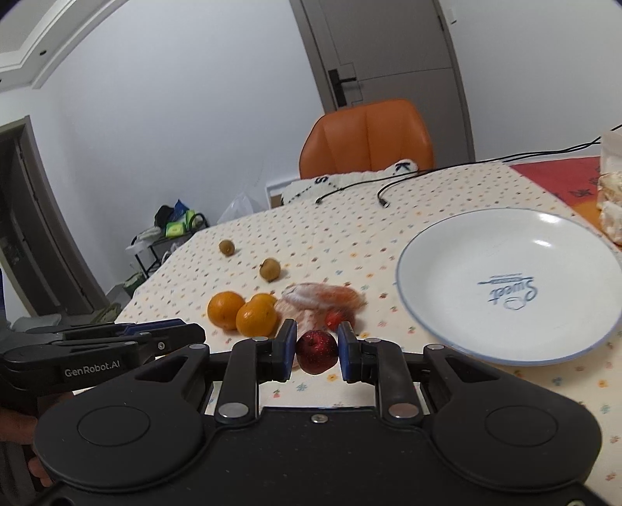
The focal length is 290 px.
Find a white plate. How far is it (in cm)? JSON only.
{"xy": [512, 287], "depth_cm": 21.9}
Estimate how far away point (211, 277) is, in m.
0.422
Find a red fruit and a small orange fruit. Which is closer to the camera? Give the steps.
Red fruit: at (316, 348), depth: about 11.8 cm
Small orange fruit: at (223, 306), depth: about 27.9 cm
Comparison: 11.8 < 27.9
Closer: red fruit
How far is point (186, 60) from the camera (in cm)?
144.1
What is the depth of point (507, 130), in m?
1.120
